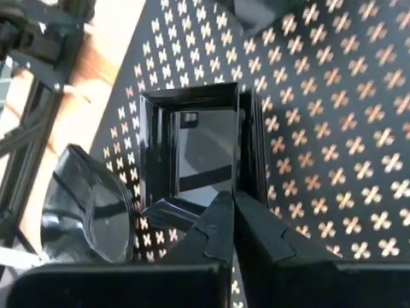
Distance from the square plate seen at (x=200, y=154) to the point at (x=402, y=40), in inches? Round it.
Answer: I'd say 4 inches.
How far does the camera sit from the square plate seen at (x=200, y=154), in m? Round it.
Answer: 0.14 metres, roughly.
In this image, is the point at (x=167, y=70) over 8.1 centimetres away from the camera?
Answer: Yes.
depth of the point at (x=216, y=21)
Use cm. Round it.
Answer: About 16 centimetres.
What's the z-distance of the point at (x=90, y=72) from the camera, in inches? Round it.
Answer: 18 inches, roughly.
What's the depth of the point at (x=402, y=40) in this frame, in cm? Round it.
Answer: Depth: 11 centimetres.
